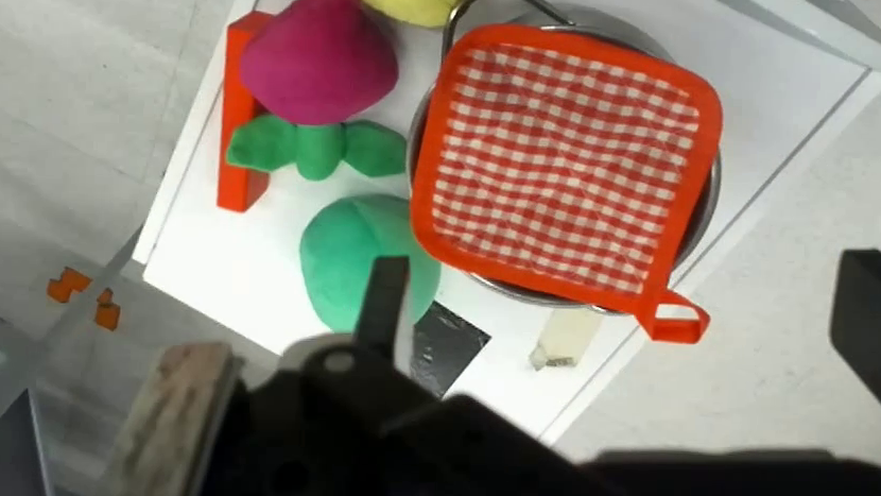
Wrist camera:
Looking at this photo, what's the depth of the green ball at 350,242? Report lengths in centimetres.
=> 34.5 centimetres or so.
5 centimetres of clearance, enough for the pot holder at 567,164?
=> No.
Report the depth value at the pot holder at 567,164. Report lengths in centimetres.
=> It's roughly 30.4 centimetres from the lens.
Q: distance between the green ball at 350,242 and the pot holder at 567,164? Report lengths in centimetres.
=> roughly 10.6 centimetres
